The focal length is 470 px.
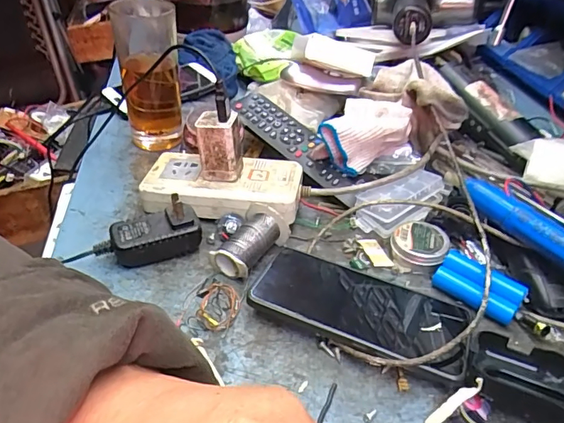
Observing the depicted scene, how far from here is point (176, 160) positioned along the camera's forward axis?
1.556ft

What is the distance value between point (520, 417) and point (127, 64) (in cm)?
49.1

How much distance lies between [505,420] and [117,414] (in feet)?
0.834

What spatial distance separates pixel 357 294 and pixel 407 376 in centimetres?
7.2

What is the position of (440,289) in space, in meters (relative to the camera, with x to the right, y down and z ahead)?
(0.133, 0.066, 0.398)

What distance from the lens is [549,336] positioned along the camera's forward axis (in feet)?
1.169

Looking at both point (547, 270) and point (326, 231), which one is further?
point (326, 231)

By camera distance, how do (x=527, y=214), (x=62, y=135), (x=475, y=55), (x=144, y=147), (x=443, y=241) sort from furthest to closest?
(x=62, y=135) > (x=475, y=55) > (x=144, y=147) > (x=443, y=241) > (x=527, y=214)

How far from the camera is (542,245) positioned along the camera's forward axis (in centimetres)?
37.0

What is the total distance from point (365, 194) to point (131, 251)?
0.220 metres

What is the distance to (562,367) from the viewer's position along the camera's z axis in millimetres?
327

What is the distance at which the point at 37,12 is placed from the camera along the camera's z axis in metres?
1.672

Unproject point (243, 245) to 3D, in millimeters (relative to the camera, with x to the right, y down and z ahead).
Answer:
(-32, 28, 392)

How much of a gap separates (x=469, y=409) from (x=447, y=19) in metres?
0.622

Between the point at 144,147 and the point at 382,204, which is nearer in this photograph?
the point at 382,204

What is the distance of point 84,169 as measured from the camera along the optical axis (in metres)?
0.524

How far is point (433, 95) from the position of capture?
46.1 centimetres

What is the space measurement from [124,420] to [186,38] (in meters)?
0.696

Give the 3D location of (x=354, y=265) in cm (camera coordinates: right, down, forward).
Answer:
(6.2, 4.7, 40.5)

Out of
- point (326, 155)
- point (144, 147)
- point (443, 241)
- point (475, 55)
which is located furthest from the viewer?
point (475, 55)

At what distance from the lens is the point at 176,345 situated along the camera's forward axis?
0.713 feet

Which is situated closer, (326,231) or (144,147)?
(326,231)

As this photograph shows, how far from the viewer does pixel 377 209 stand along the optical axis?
0.429 meters
